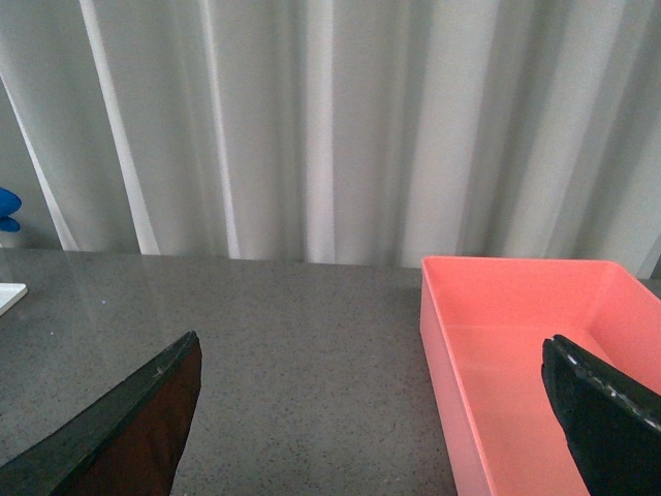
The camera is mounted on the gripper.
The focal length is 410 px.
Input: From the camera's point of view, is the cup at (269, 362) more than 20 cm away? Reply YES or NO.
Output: not in view
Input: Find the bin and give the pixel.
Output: (516, 351)
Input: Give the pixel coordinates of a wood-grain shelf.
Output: wood-grain shelf not found
